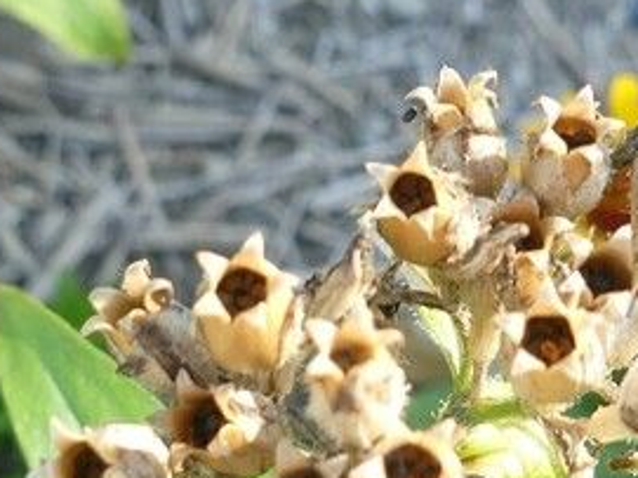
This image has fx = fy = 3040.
how wide would u say the dried seed pod seen at (356, 380) is
Give it in cm. Tell me briefly. About 0.8 cm across.
